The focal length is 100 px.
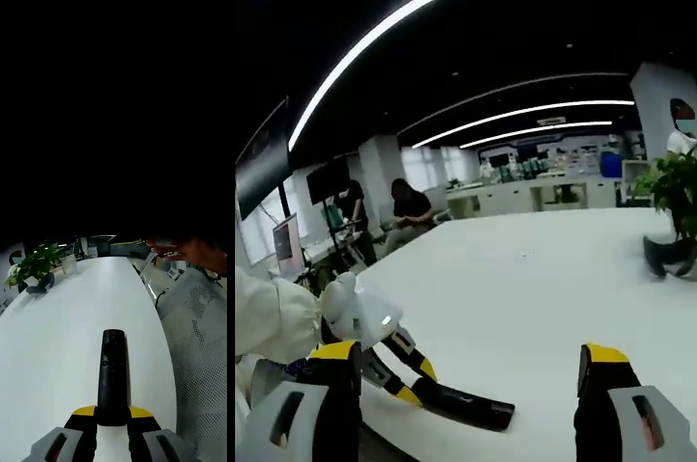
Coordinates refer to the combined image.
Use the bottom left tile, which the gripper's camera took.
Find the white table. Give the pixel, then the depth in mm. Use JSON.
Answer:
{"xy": [51, 348], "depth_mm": 180}

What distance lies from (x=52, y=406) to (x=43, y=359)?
9.6 cm

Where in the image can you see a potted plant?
(32, 264)

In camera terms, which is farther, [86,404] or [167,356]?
[167,356]

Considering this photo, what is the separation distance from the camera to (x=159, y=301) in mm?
246

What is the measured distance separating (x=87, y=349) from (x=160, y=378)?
135 mm

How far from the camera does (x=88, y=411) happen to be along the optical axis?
0.269ft

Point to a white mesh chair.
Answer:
(212, 353)

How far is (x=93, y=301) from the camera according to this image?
252 millimetres

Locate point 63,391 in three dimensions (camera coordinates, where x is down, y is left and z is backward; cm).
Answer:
(6.9, 8.1, -13.7)

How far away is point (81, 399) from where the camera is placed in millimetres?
132

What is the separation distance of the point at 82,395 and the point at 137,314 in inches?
7.87

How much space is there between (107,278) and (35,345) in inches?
14.36

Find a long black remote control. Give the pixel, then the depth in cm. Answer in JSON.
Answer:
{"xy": [111, 378], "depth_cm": 12.1}

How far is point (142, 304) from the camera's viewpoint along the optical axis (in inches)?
9.39

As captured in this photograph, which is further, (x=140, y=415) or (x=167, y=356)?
(x=167, y=356)

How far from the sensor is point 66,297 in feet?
0.94

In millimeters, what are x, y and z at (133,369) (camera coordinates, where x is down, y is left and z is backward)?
(32, -31, -154)

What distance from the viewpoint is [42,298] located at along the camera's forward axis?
0.32 m

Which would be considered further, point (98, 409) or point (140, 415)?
point (98, 409)

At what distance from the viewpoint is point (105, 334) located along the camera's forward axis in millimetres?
160
